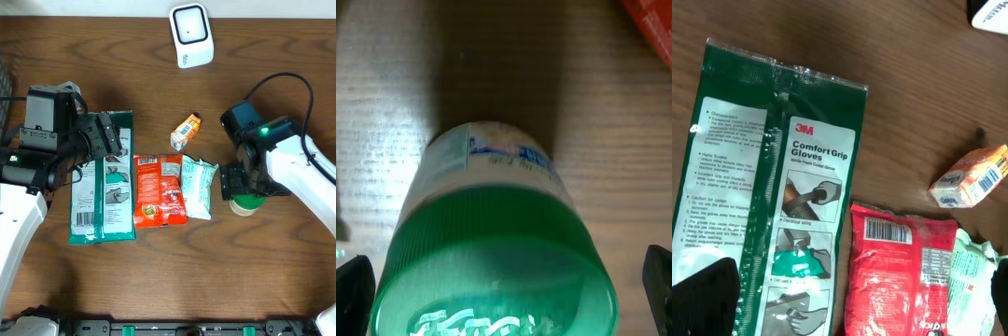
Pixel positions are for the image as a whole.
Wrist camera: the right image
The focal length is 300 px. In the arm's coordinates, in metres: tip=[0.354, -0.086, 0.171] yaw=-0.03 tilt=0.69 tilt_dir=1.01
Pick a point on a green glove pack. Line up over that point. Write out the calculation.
Green glove pack: at (769, 188)
Where the gripper would land: (782, 233)
Offset right in the image ≈ -0.012 m
Offset up in the image ≈ 0.038 m
Image right, in the arm's axes = (cos(yaw), sin(yaw)) = (cos(-0.03), sin(-0.03)) = (1.000, -0.030)
Image up, in the arm's axes = (-sin(yaw), cos(yaw)) = (0.030, 1.000)
Move = offset right × image right + offset up × image up = -0.012 × (1.000, -0.030) + 0.038 × (0.030, 1.000) = (-0.011, 0.038) m
Goal = tip + move = (0.354, -0.086) + (-0.011, 0.038) = (0.343, -0.048) m
Distance to move = √((-0.011)² + 0.038²) = 0.040 m
Already lined up (within 0.02 m)? 0.040 ≥ 0.02, so no
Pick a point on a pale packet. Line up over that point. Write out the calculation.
Pale packet: at (969, 281)
Where the gripper would land: (782, 233)
Offset right in the image ≈ 0.178 m
Offset up in the image ≈ -0.049 m
Image right, in the arm's axes = (cos(yaw), sin(yaw)) = (cos(-0.03), sin(-0.03)) = (1.000, -0.030)
Image up, in the arm's axes = (-sin(yaw), cos(yaw)) = (0.030, 1.000)
Move = offset right × image right + offset up × image up = 0.178 × (1.000, -0.030) + (-0.049) × (0.030, 1.000) = (0.177, -0.054) m
Goal = tip + move = (0.354, -0.086) + (0.177, -0.054) = (0.531, -0.140) m
Distance to move = √(0.177² + (-0.054)²) = 0.185 m
Already lined up (within 0.02 m)? 0.185 ≥ 0.02, so no
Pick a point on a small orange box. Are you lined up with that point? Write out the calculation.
Small orange box: at (973, 175)
Where the gripper would land: (782, 233)
Offset right in the image ≈ 0.163 m
Offset up in the image ≈ 0.052 m
Image right, in the arm's axes = (cos(yaw), sin(yaw)) = (cos(-0.03), sin(-0.03)) = (1.000, -0.030)
Image up, in the arm's axes = (-sin(yaw), cos(yaw)) = (0.030, 1.000)
Move = offset right × image right + offset up × image up = 0.163 × (1.000, -0.030) + 0.052 × (0.030, 1.000) = (0.165, 0.047) m
Goal = tip + move = (0.354, -0.086) + (0.165, 0.047) = (0.519, -0.039) m
Distance to move = √(0.165² + 0.047²) = 0.172 m
Lined up (within 0.02 m)? 0.172 ≥ 0.02, so no
